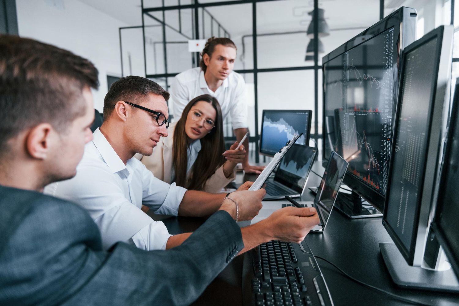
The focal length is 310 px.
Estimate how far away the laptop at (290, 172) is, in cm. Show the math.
Edges: (300, 144), (279, 199)
True size ≈ 30.3 cm
Size in pixels = √((300 − 279)² + (199 − 144)²) = 59 px
Depth = focal length × true size / size in pixels = 310 × 30.3 / 59 = 159.2 cm
